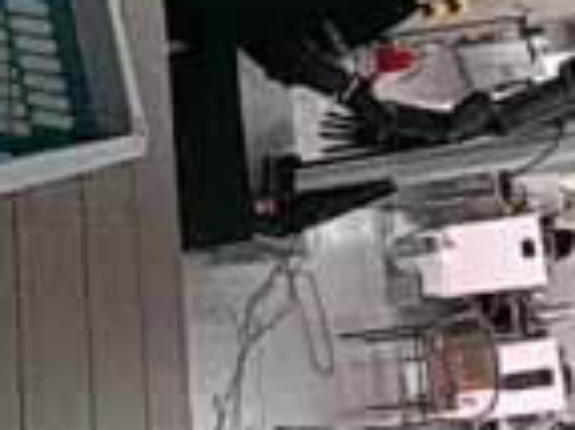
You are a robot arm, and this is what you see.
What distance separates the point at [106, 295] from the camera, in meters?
It's about 0.696 meters away.
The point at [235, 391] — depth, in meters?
Roughly 3.067 meters.
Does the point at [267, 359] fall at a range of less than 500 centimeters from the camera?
yes
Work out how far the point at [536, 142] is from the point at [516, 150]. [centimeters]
That's roughly 5.9 centimeters.
